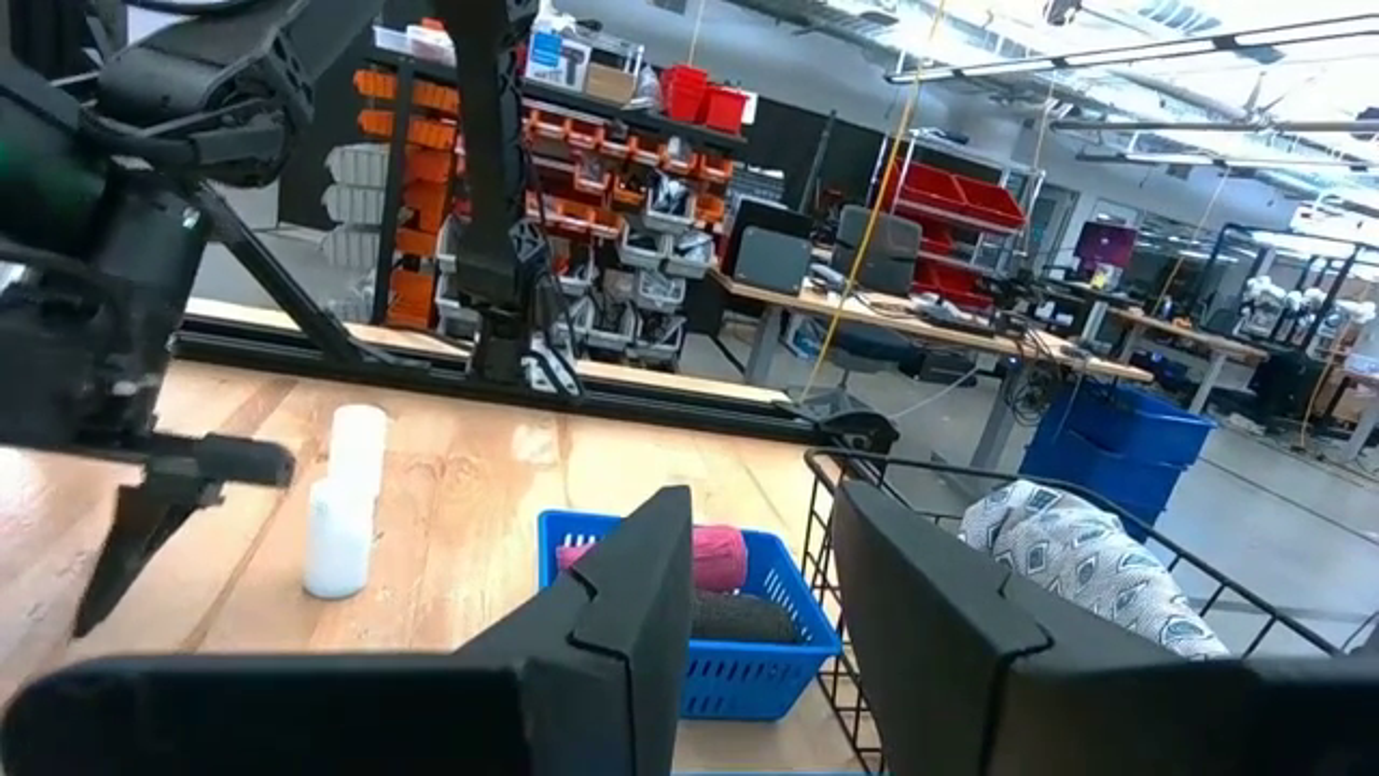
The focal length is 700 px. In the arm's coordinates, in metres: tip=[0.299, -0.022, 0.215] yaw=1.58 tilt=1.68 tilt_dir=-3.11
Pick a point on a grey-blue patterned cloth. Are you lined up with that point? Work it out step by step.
Grey-blue patterned cloth: pixel (1078, 548)
Spot straight below the gripper: below the image
Offset right in the image ≈ 0.216 m
Offset up in the image ≈ 0.239 m
Image right, in the arm's axes = (cos(yaw), sin(yaw)) = (cos(1.58), sin(1.58)) = (-0.009, 1.000)
Image up, in the arm's axes = (-sin(yaw), cos(yaw)) = (-1.000, -0.009)
Move = offset right · image right + offset up · image up = 0.216 · (-0.009, 1.000) + 0.239 · (-1.000, -0.009) = (-0.241, 0.214) m
Target = tip + move = (0.299, -0.022) + (-0.241, 0.214) = (0.058, 0.192) m
Distance to move = √((-0.241)² + 0.214²) = 0.322 m
Lined up (within 0.02 m)? 0.322 ≥ 0.02, so no
